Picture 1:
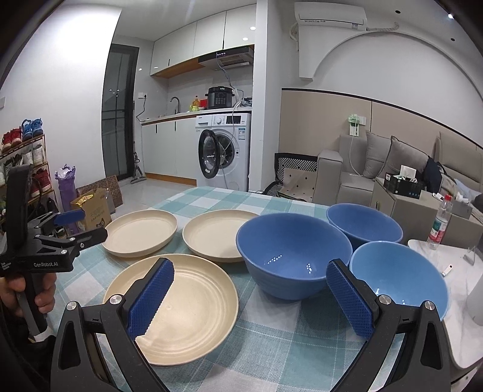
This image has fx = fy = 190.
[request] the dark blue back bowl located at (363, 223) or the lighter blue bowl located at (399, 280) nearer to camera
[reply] lighter blue bowl
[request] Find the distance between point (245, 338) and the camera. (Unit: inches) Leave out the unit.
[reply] 7.4
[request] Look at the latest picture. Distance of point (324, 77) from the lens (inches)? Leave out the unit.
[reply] 62.1
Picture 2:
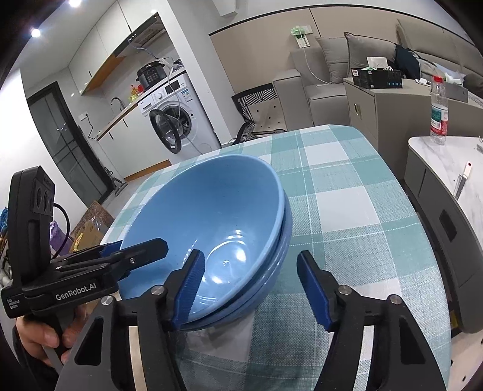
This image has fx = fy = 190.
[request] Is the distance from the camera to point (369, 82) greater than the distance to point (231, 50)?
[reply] no
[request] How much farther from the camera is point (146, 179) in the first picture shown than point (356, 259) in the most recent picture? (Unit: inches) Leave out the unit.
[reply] 91.7
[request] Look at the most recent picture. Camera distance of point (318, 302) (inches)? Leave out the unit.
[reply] 3.0
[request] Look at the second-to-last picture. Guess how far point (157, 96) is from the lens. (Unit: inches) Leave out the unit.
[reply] 91.2
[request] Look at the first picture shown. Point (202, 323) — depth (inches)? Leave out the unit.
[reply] 7.8
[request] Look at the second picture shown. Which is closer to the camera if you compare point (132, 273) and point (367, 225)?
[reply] point (132, 273)
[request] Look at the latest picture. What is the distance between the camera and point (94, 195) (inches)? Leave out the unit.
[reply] 74.4
